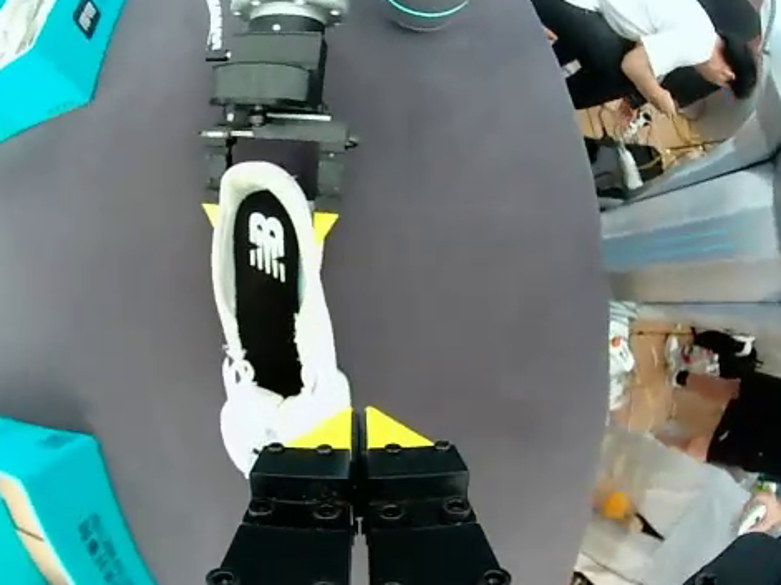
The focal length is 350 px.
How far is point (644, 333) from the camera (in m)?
1.21
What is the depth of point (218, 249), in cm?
24.5
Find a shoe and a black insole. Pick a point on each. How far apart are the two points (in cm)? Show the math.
Shoe: pixel (259, 304), depth ≈ 29.0 cm
Black insole: pixel (262, 234), depth ≈ 29.4 cm
Offset across the image ≈ 6.0 cm
Depth offset = 29.4 - 29.0 = 0.4 cm
Total distance = √(offset across the image² + depth offset²) = √(6.0² + 0.4²) = 6.0 cm
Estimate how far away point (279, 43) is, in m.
0.21
